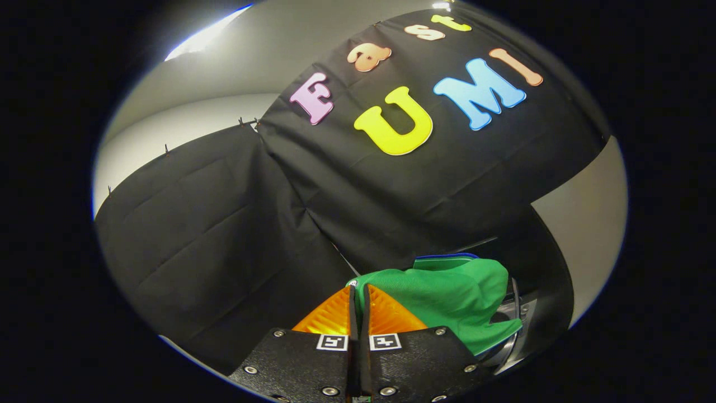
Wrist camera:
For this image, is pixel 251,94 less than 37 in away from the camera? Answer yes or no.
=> No.
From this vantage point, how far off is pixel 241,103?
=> 1361 mm.
